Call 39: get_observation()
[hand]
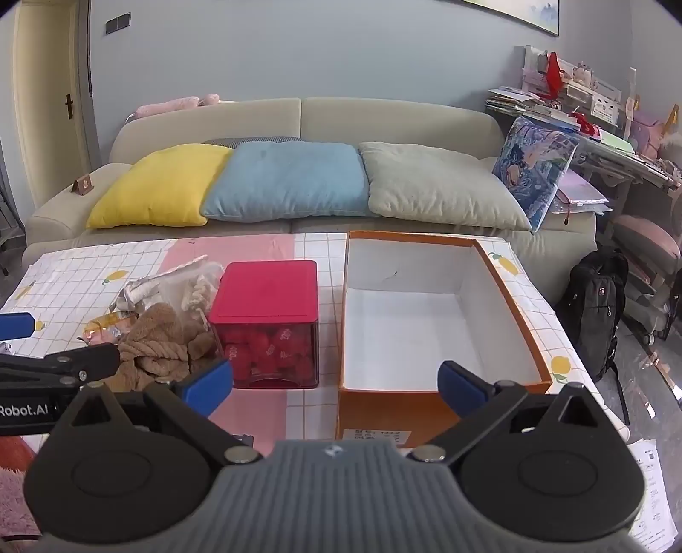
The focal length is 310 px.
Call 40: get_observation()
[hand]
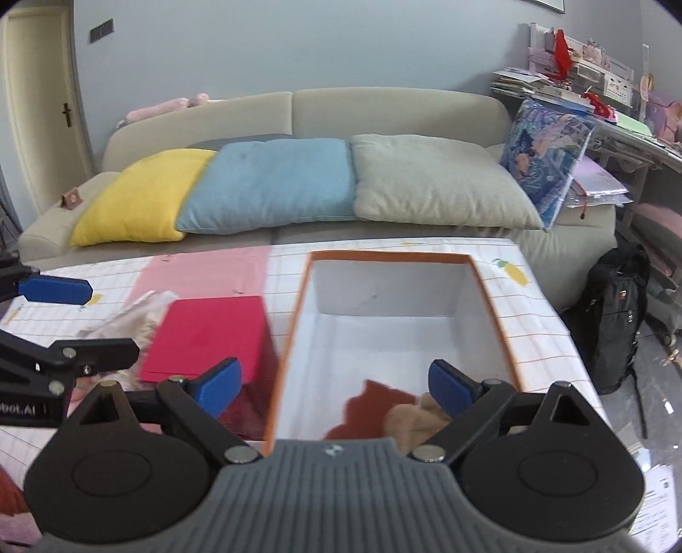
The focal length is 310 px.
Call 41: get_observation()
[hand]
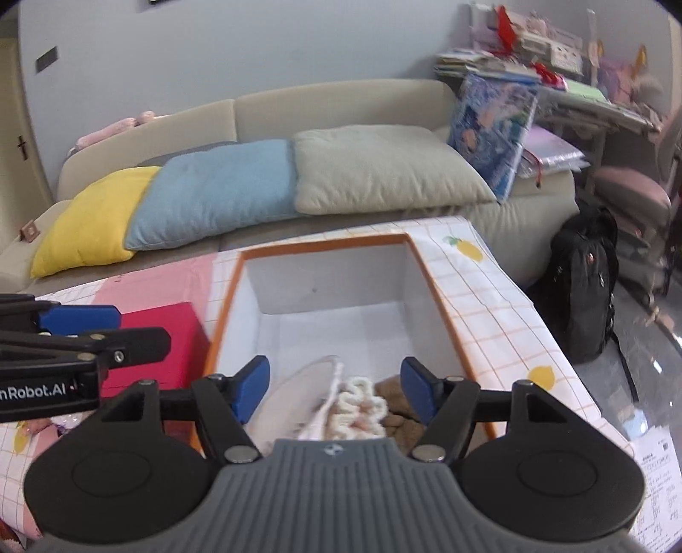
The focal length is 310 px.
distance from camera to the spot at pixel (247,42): 106.4 cm
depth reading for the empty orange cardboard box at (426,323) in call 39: 49.2 cm
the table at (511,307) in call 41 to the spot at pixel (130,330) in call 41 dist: 47.7 cm
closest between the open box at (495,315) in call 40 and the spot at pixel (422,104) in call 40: the open box at (495,315) in call 40
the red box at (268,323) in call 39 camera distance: 32.2 cm
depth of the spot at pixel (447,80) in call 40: 121.3 cm
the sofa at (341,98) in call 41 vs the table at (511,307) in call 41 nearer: the table
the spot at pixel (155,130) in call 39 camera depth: 122.2 cm
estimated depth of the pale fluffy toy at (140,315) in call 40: 37.3 cm
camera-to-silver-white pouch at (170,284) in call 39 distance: 40.2 cm
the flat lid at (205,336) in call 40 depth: 29.7 cm
